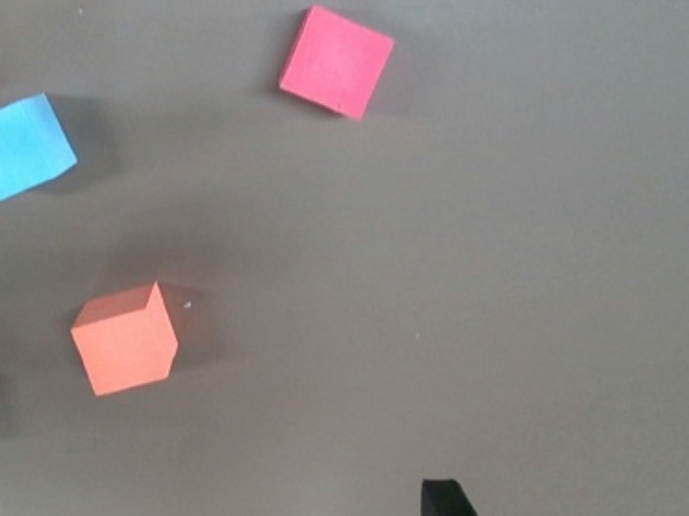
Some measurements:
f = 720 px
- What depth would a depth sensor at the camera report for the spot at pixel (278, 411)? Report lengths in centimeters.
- 63.2 cm
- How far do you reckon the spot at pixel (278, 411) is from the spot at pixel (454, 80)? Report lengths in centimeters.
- 31.5 cm
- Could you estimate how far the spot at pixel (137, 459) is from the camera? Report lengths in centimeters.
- 63.3 cm
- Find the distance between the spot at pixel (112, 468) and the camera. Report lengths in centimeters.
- 63.3 cm
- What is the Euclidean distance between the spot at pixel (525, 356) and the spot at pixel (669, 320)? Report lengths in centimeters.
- 12.3 cm
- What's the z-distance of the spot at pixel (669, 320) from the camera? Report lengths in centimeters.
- 64.0 cm
